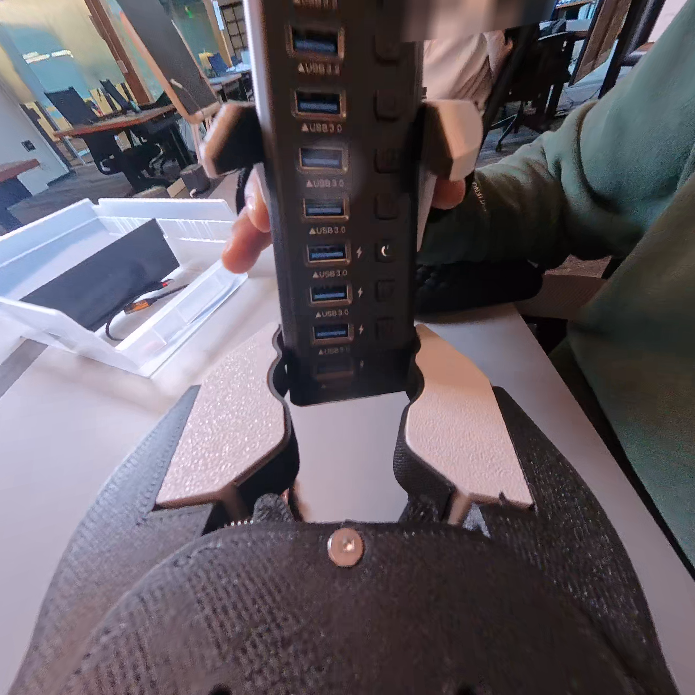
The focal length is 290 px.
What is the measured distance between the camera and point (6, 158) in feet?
13.018

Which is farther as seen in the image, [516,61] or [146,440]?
[516,61]

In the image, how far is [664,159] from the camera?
0.212m

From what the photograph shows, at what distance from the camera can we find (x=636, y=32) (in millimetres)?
420

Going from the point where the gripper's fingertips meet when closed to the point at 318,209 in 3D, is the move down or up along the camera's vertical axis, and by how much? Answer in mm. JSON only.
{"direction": "up", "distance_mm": 35}

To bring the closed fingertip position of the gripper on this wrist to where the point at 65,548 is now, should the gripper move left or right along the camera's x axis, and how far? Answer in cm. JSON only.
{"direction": "left", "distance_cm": 19.7}

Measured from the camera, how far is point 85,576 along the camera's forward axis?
4.9 centimetres

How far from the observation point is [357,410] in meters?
0.247

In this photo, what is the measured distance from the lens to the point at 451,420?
0.260 feet

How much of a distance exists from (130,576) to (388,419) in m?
0.201

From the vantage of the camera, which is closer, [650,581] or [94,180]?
[650,581]

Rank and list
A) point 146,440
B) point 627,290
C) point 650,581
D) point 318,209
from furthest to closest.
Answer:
point 627,290 → point 650,581 → point 318,209 → point 146,440

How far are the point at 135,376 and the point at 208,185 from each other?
798 millimetres

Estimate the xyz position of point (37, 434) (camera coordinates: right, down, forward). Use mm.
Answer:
(-296, 83, 278)

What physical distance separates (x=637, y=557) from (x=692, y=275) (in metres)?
0.160

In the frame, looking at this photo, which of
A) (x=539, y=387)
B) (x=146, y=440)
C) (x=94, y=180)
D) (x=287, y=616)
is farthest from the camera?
(x=94, y=180)

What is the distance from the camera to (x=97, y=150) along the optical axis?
275.1 cm

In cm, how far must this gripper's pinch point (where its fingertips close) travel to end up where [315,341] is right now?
4.1

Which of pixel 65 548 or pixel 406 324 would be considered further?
pixel 65 548

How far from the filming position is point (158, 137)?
10.050 ft

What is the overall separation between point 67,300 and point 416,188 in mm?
425

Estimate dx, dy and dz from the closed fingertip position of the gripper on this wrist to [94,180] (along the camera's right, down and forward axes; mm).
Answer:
(-3674, -2424, 4094)

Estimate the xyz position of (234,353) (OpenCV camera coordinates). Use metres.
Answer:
(-0.041, 0.002, 0.106)

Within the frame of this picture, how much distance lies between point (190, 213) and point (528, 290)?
1.372 ft

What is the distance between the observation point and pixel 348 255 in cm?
10.0

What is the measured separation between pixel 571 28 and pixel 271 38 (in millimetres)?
4231

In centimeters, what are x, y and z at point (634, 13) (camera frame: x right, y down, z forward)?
(53.4, -62.2, 54.3)
